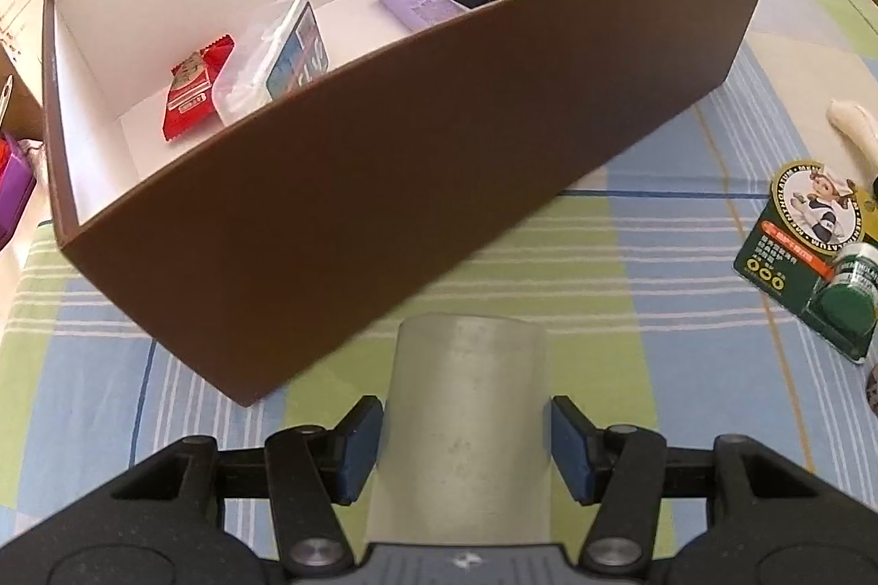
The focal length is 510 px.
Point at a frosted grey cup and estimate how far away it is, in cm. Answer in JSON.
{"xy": [467, 394], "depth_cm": 11.7}
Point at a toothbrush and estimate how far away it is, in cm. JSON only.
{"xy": [865, 136], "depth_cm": 25.3}
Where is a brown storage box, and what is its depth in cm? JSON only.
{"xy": [368, 176], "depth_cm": 13.7}
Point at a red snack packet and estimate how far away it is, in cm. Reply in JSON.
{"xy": [194, 88], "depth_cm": 24.7}
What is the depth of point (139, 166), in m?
0.25
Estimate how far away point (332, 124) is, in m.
0.11
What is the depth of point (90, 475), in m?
0.17
